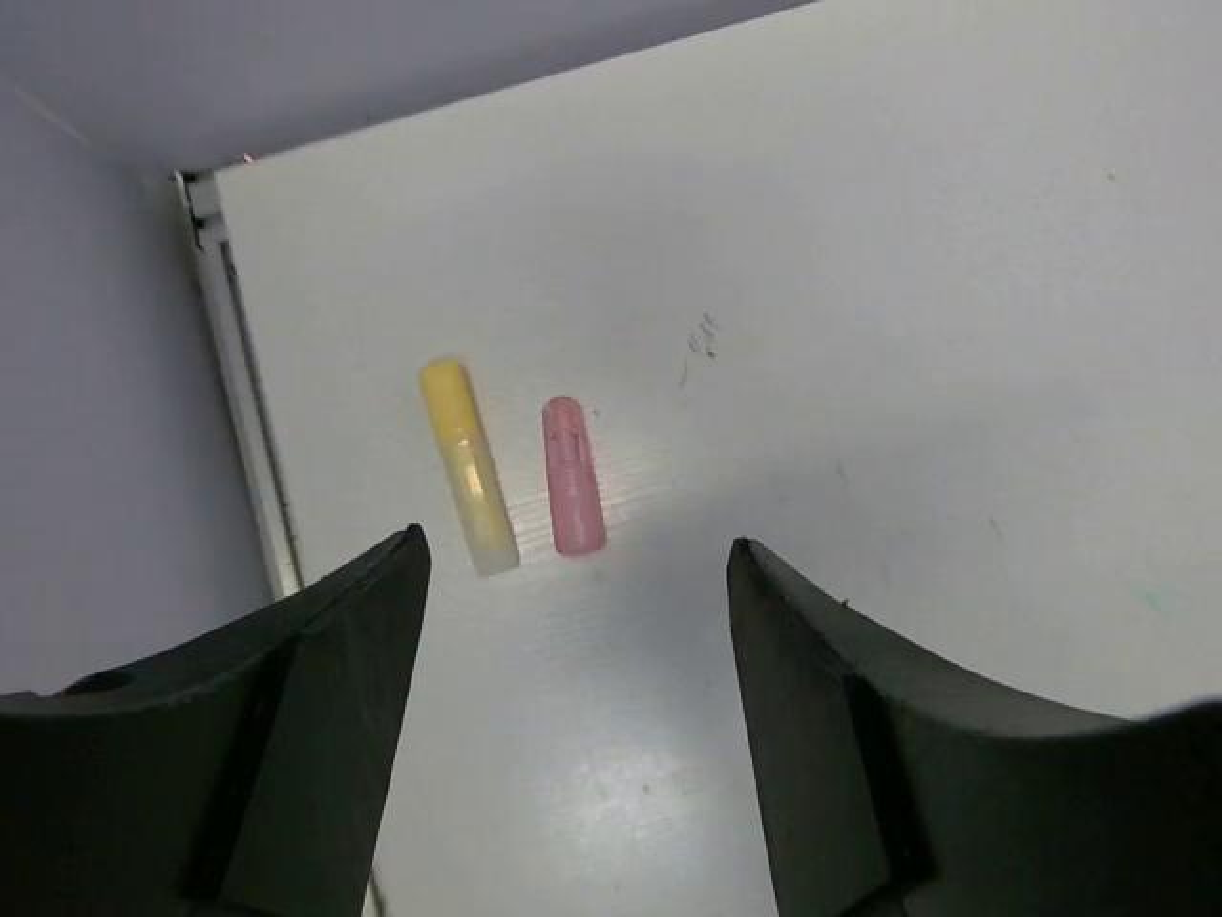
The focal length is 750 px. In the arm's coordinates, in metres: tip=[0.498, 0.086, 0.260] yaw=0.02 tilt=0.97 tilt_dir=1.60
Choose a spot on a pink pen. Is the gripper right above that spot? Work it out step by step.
Pink pen: pixel (579, 533)
Going straight down, the gripper lands at: (605, 540)
Error right in the image ~ -0.014 m
Error up in the image ~ 0.003 m
Image right, in the arm's axes = (cos(yaw), sin(yaw)) = (cos(0.02), sin(0.02)) = (1.000, 0.020)
Image up, in the arm's axes = (-sin(yaw), cos(yaw)) = (-0.020, 1.000)
Move = error right * image right + error up * image up = -0.014 * (1.000, 0.020) + 0.003 * (-0.020, 1.000) = (-0.014, 0.003) m
New position = tip + move = (0.498, 0.086) + (-0.014, 0.003) = (0.484, 0.089) m
Distance to move = sqrt((-0.014)**2 + 0.003**2) = 0.014 m
Lined up (within 0.02 m)? 0.014 < 0.02, so yes
